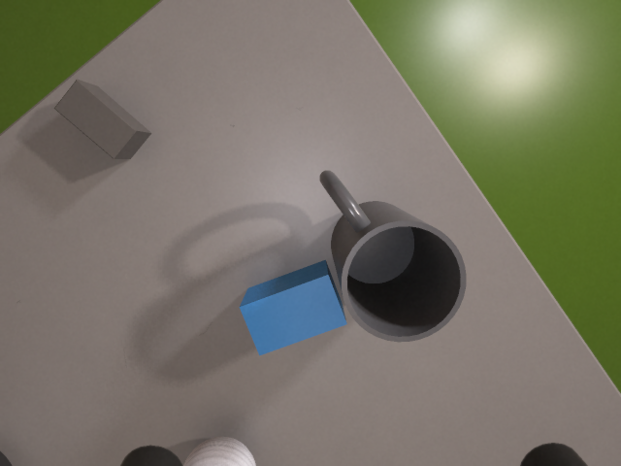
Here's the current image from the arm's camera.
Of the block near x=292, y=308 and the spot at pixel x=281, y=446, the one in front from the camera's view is the block near x=292, y=308.
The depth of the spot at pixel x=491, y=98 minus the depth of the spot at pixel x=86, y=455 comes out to 81.2 cm.
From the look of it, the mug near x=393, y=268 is 34.5 cm from the camera.
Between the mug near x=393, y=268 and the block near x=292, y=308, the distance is 8.7 cm.
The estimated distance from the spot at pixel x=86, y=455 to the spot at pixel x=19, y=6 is 120.2 cm.
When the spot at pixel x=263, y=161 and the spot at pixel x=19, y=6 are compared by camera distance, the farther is the spot at pixel x=19, y=6.
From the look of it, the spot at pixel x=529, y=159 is 121.1 cm from the camera.
